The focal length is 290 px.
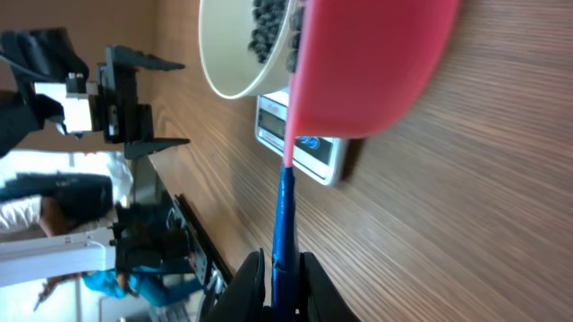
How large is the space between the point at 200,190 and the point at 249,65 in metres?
0.37

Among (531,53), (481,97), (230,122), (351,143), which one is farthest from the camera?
(230,122)

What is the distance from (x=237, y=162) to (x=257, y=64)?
19.5 cm

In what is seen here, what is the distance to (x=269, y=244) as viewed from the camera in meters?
0.41

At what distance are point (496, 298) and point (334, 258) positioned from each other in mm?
148

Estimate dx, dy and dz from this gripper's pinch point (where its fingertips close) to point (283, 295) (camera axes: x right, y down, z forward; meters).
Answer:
(0.000, 0.001, -0.019)

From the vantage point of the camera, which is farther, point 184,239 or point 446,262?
point 184,239

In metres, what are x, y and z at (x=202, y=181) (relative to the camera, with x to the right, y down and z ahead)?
(-0.168, 0.043, 0.604)

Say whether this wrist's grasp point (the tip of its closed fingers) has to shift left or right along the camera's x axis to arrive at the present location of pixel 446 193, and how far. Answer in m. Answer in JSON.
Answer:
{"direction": "right", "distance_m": 0.121}

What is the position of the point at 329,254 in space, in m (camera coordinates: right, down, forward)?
(0.050, 0.102, 0.313)

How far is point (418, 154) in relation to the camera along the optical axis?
0.23 meters

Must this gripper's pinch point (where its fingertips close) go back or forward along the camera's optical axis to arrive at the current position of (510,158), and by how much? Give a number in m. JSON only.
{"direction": "forward", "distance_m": 0.086}

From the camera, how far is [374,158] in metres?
0.26

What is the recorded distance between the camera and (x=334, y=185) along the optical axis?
0.30 metres

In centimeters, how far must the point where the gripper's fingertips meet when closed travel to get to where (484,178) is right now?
16.9

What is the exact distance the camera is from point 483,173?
0.19 meters

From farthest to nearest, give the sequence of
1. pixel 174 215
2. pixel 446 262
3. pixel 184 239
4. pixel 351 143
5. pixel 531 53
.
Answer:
1. pixel 174 215
2. pixel 184 239
3. pixel 351 143
4. pixel 446 262
5. pixel 531 53

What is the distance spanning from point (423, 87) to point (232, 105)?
0.33m

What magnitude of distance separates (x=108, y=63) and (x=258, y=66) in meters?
0.18

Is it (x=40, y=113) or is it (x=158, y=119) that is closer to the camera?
(x=40, y=113)

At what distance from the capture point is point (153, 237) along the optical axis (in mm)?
555

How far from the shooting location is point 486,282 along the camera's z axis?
194mm

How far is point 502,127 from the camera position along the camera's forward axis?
0.603 feet

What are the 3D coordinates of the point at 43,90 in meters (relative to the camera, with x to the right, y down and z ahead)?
(-0.309, -0.090, 0.369)

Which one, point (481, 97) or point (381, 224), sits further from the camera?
point (381, 224)

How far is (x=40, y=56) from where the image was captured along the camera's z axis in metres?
0.36

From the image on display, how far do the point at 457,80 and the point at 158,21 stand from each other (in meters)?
0.88
